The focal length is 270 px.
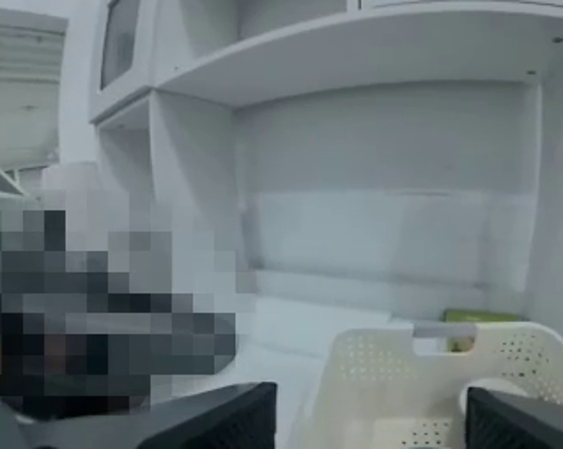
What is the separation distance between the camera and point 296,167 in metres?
0.654

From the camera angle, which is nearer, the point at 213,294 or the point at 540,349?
the point at 540,349

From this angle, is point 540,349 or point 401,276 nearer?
point 540,349

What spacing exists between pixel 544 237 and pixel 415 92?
38.2cm

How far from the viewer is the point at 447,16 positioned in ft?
0.776

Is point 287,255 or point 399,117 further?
point 287,255

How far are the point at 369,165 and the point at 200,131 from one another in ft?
1.253

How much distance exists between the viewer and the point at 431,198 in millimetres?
487

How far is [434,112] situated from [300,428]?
22.05 inches

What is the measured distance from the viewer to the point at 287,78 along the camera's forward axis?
51.2cm

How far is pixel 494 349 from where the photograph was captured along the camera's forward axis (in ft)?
0.688

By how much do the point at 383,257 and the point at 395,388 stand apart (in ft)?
1.118

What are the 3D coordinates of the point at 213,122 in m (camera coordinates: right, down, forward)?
(-0.167, -0.238, 0.650)

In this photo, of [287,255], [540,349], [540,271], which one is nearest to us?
[540,349]

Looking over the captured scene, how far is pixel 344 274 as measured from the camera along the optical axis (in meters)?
0.623

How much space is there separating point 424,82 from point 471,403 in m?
0.577

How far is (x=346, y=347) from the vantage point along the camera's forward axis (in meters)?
0.264

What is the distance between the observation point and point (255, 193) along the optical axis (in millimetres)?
735

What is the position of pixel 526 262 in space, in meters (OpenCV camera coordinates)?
(0.481, 0.067, 0.380)

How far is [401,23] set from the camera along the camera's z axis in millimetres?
277

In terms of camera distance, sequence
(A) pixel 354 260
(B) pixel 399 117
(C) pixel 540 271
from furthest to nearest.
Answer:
(A) pixel 354 260
(B) pixel 399 117
(C) pixel 540 271

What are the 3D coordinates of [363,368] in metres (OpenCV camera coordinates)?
(0.086, 0.166, 0.268)

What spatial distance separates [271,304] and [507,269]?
1.836 ft
